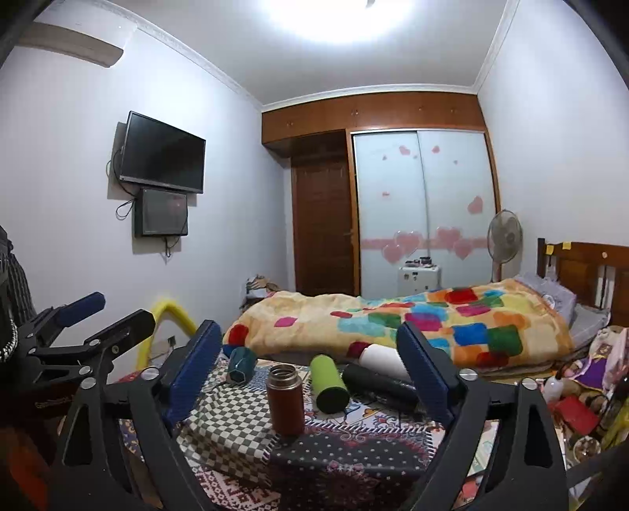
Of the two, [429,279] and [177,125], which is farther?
[429,279]

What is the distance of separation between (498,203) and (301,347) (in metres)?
2.353

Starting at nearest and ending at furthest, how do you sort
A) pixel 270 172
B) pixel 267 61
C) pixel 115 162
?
1. pixel 115 162
2. pixel 267 61
3. pixel 270 172

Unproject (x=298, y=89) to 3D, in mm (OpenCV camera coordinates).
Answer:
(-92, -1891, 2198)

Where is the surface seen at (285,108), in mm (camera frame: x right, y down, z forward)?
(-264, -1825, 2491)

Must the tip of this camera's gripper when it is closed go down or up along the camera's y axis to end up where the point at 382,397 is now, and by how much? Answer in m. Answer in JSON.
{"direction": "down", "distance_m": 0.227}

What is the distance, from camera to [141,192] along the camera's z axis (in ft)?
3.724

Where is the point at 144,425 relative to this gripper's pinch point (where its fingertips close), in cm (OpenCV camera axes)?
(-5.0, 1.3, -8.1)

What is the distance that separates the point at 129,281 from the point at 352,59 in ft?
8.159

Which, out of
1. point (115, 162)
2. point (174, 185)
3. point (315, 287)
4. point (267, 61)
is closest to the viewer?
point (115, 162)

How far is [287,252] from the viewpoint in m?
3.304

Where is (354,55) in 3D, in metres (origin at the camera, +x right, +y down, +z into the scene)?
(0.418, -1.840, 1.563)

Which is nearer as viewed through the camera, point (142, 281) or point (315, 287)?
point (142, 281)

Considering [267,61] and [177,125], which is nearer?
[177,125]

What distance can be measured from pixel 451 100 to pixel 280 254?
2.820 meters

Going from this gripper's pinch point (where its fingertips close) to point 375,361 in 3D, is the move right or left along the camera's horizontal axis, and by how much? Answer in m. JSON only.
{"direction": "right", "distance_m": 0.150}

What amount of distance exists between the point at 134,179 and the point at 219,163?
0.965 meters

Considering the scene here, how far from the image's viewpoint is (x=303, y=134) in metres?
2.453

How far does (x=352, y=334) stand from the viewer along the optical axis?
81.9 cm

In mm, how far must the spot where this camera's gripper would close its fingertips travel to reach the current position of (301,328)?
780

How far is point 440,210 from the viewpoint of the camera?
6.839 ft

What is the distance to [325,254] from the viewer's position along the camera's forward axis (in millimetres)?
3141

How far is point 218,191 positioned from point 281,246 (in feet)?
4.443

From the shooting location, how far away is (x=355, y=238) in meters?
2.395

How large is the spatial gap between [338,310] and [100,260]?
1.270m

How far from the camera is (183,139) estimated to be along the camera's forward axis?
1393mm

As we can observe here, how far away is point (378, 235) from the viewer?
233.3cm
